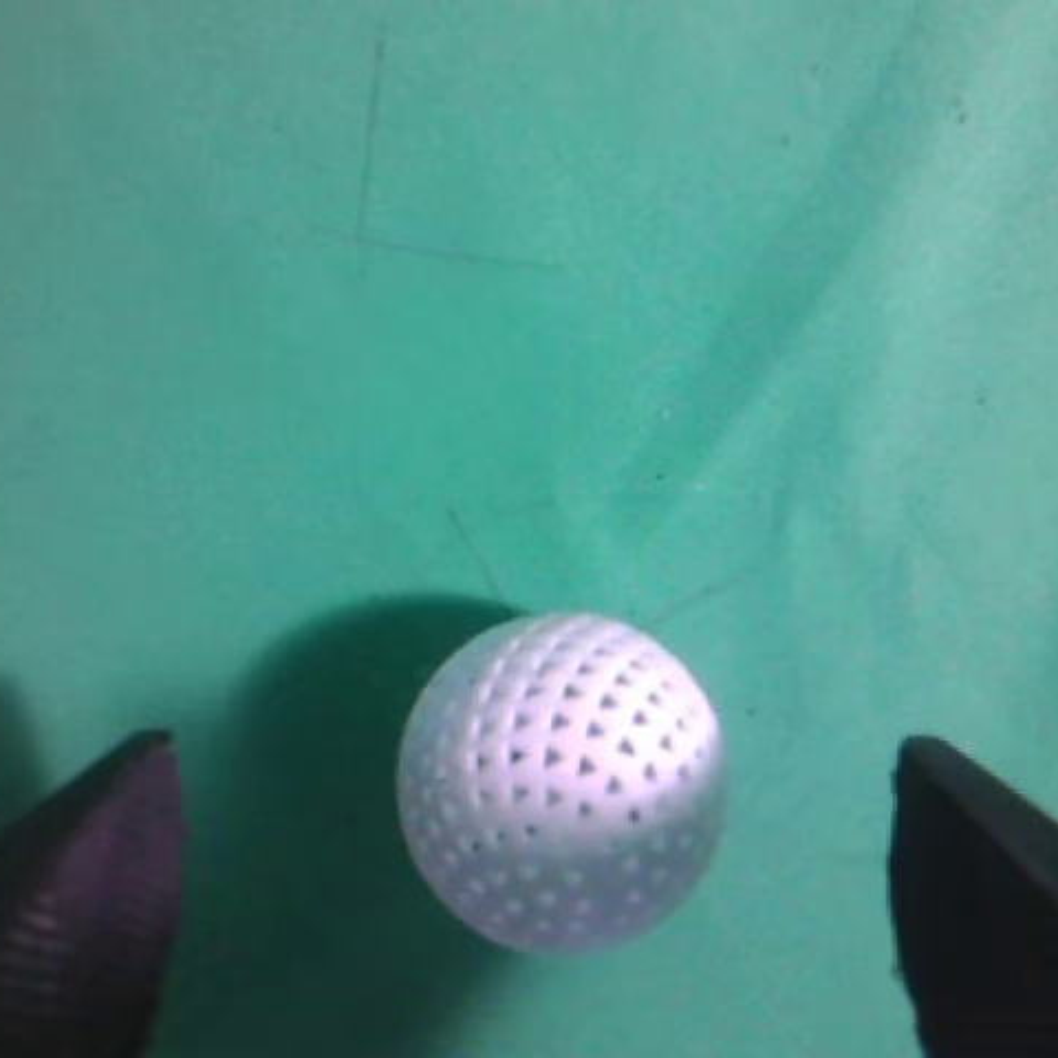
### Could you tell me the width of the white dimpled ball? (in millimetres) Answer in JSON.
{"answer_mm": 38}

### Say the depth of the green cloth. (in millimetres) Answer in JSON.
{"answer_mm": 153}

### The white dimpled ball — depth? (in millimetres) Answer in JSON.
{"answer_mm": 116}

